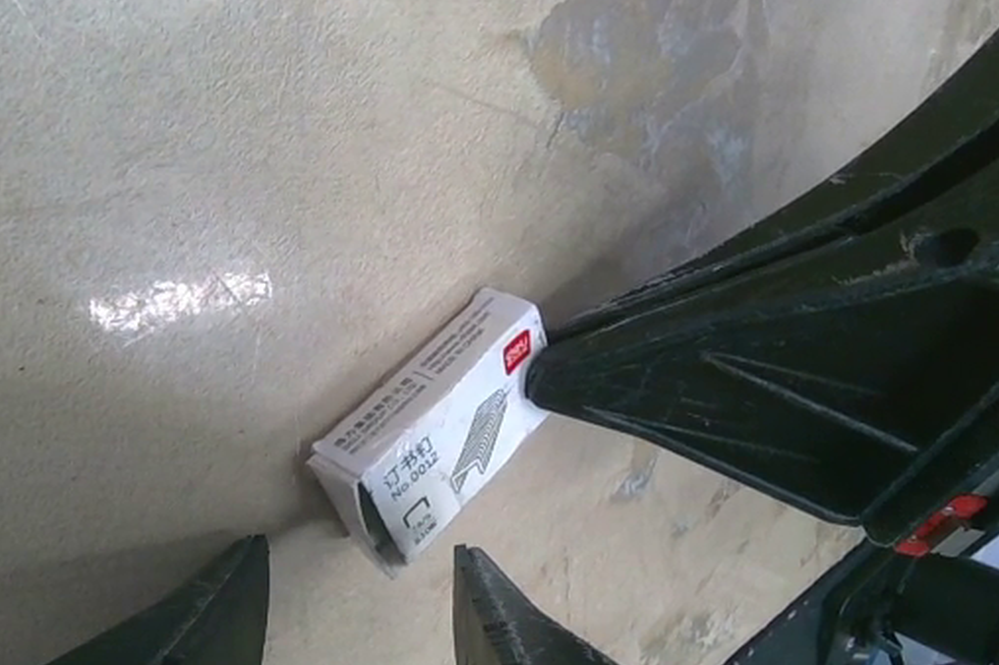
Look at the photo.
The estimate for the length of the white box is 2.4 inches.
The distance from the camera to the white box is 6.2 inches.
